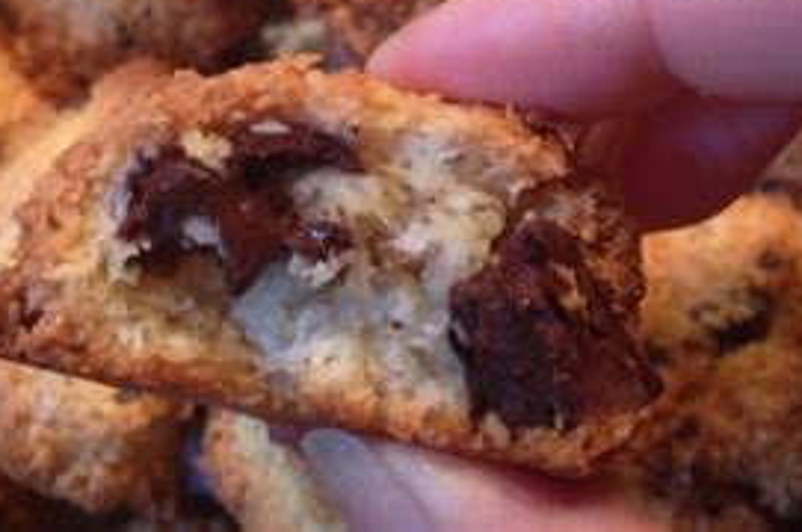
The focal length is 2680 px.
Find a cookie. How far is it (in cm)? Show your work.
Pixel: (332, 267)
Edge pixels: (19, 220), (634, 308)
Apparent span = √((634 − 19)² + (308 − 220)²) = 621 px
Actual span ≈ 4.5 cm
Depth = focal length × actual span ÷ apparent span = 2680 × 4.5 ÷ 621 = 19.4 cm
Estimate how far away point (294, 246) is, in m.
0.19
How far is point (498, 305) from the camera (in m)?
0.19
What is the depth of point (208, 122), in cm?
19.5
